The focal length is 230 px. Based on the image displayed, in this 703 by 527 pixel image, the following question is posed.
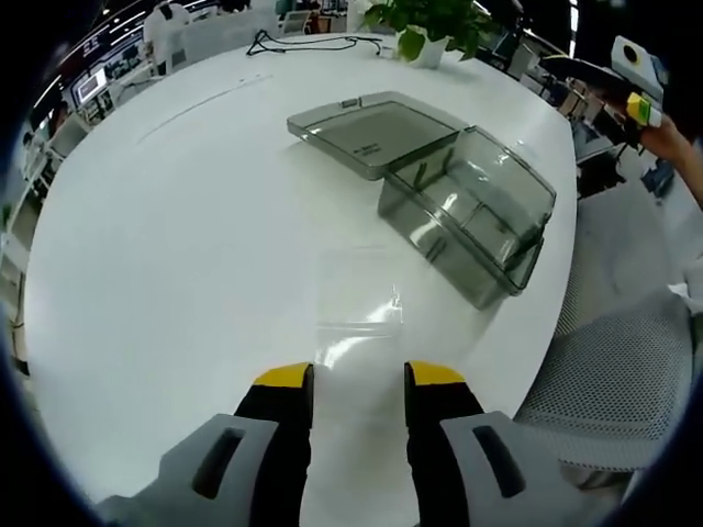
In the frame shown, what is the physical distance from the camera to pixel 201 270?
14.0cm

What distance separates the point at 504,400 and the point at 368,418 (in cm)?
10.2

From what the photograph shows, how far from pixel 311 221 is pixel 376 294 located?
0.072m

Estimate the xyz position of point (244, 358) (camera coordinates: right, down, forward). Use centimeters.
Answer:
(-6.8, 5.8, 12.0)

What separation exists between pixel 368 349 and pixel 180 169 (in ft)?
0.846

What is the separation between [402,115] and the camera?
0.221 metres

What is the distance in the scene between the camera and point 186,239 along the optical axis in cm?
14.9

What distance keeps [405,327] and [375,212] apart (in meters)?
0.091

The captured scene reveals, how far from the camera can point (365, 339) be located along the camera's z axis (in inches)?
5.30

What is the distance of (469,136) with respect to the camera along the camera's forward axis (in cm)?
20.1

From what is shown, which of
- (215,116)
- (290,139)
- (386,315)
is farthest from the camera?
(215,116)

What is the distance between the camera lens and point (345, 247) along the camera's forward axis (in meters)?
0.162

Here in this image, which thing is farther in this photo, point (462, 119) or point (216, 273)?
point (462, 119)

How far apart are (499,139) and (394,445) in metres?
0.420

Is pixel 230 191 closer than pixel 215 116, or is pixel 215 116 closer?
pixel 230 191

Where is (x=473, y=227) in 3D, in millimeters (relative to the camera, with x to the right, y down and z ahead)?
(104, -31, 185)

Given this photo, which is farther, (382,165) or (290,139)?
(290,139)

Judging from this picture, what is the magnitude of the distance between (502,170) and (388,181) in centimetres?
16.0

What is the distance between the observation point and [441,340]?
139 mm

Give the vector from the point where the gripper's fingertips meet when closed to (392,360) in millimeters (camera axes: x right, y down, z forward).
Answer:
(18, 1, 15)

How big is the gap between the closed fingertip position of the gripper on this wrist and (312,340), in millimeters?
35

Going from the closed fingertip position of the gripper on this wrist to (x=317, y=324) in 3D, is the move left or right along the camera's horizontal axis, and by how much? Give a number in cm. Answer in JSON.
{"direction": "left", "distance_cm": 2.7}

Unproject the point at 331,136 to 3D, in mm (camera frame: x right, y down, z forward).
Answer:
(-22, -110, 180)

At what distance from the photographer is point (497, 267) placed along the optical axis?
0.113 metres

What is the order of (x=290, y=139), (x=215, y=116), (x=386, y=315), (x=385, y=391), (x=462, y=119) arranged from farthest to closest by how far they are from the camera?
(x=462, y=119)
(x=215, y=116)
(x=290, y=139)
(x=386, y=315)
(x=385, y=391)

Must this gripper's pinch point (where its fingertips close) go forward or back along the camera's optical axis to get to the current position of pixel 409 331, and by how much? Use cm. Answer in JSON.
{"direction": "forward", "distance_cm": 2.4}

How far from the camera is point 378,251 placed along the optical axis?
6.42 inches
